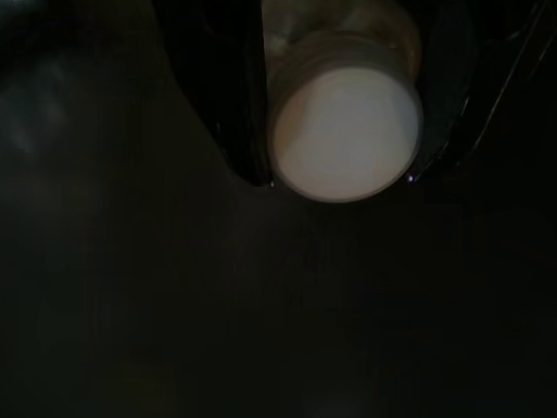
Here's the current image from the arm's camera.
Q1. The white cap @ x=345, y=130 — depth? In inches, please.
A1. Approximately 3.3 inches.

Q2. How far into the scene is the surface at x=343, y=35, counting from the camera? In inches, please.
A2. About 3.5 inches from the camera.

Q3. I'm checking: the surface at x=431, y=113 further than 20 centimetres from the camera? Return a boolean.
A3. False

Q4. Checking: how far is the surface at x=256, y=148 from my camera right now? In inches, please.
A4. Approximately 3.5 inches.

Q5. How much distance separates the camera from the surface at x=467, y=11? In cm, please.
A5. Looks like 6.8 centimetres.

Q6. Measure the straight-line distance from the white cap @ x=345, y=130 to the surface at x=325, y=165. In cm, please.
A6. My estimate is 0.8 centimetres.

